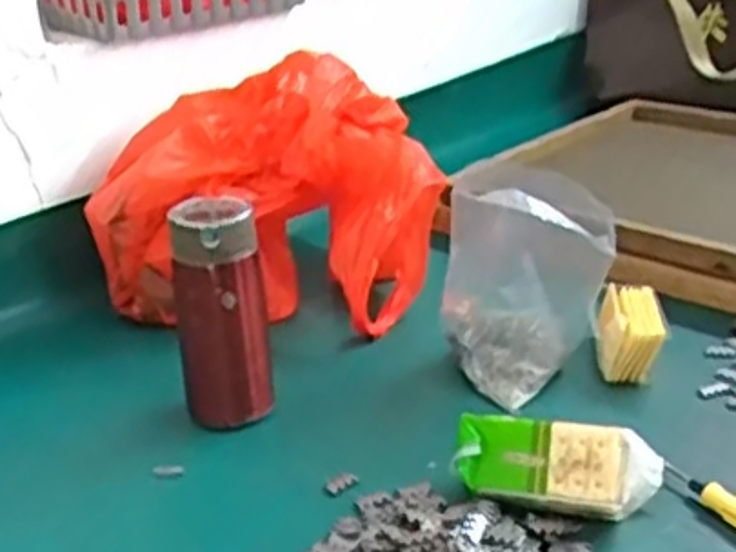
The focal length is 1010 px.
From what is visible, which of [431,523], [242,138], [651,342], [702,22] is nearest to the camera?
[431,523]

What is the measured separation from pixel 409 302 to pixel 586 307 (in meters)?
0.16

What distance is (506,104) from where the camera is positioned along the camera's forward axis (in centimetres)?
127.8

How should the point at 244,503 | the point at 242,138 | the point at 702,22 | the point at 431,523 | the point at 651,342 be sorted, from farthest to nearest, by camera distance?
1. the point at 702,22
2. the point at 242,138
3. the point at 651,342
4. the point at 244,503
5. the point at 431,523

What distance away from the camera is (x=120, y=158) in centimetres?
89.4

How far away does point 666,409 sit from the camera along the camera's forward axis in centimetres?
73.8

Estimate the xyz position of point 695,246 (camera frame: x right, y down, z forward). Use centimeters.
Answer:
(27.4, -2.5, 84.6)

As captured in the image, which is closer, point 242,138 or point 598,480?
point 598,480

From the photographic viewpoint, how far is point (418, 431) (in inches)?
28.13

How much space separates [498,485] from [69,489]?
287 millimetres

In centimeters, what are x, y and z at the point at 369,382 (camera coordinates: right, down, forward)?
(0.1, 8.2, 77.6)

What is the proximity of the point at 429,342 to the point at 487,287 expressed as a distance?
9.4cm

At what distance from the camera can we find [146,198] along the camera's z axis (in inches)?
33.00

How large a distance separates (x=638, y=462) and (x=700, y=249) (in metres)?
0.30

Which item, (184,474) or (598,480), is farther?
(184,474)

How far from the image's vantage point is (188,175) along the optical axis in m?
0.84

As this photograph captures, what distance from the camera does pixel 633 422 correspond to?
0.73 metres

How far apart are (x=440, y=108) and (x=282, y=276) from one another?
0.48 meters

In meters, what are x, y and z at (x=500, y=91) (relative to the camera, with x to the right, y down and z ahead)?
(0.167, -0.232, 1.269)

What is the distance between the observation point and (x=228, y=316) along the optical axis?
0.70 meters

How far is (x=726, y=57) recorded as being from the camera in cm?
124.5

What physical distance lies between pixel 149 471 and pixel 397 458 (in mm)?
170

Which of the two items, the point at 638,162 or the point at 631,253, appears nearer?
the point at 631,253
